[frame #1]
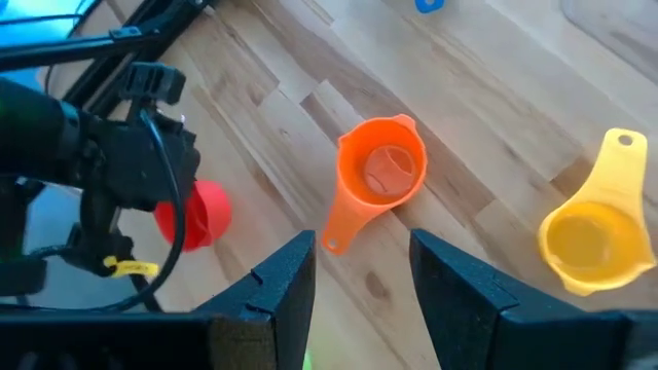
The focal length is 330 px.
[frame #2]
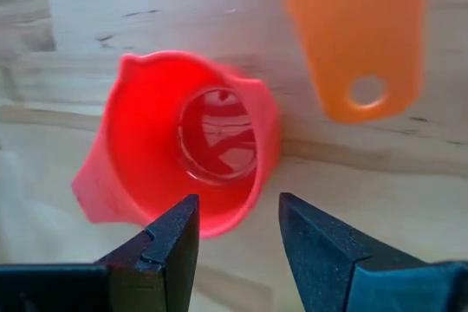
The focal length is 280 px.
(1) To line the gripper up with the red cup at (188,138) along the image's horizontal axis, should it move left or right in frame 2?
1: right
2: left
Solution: 2
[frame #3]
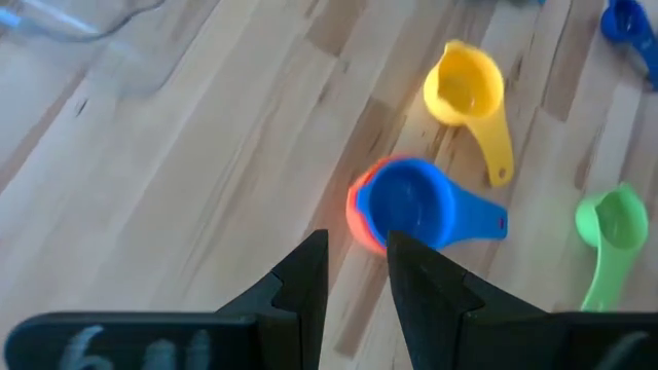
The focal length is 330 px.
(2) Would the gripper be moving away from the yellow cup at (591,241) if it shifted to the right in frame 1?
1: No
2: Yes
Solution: 1
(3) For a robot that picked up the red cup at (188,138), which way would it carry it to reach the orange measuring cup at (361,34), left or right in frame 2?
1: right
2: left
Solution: 1
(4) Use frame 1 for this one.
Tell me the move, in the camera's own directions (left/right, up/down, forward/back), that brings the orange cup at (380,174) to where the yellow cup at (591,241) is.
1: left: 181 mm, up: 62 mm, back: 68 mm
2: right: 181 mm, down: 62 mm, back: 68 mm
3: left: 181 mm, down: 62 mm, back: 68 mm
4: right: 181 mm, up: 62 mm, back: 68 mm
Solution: 2
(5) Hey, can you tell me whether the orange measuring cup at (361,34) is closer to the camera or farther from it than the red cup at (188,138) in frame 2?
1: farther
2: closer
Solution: 2
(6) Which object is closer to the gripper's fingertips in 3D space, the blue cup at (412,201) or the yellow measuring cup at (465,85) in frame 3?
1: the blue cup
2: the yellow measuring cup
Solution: 1
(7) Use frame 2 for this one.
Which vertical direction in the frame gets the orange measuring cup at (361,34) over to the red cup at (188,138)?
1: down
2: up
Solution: 1
